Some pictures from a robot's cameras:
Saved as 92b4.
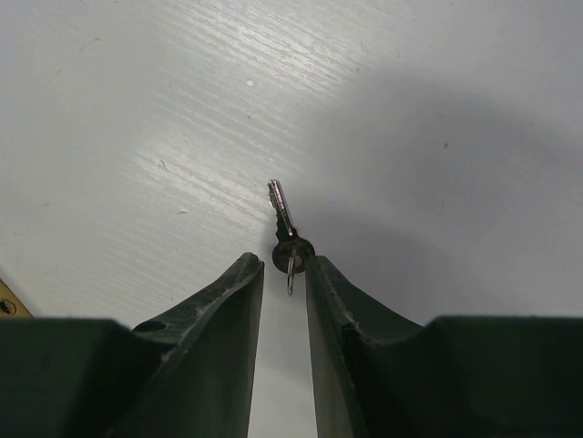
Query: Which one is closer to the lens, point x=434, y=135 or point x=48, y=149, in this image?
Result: Going with point x=434, y=135.
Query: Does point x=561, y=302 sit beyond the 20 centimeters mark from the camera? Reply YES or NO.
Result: NO
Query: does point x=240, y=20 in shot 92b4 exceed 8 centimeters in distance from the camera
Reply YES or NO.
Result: YES
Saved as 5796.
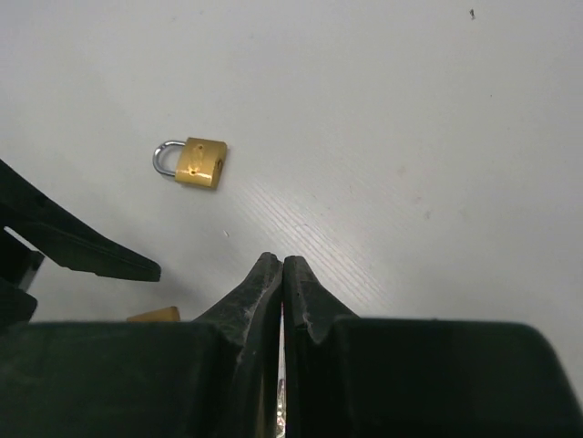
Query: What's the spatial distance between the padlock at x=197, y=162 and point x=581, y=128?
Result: I'd say 34.4 centimeters.
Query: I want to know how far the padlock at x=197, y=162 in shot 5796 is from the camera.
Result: Close to 34.1 centimeters.
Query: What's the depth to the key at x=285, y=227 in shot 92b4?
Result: Close to 16.1 centimeters.
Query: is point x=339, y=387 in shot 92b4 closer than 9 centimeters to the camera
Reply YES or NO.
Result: YES
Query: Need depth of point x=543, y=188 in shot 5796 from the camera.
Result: Its depth is about 30.1 centimeters.
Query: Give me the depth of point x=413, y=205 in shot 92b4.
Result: The camera is 15.1 centimeters from point x=413, y=205 in shot 92b4.
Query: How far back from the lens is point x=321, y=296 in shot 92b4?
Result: Looks like 9.5 centimeters.
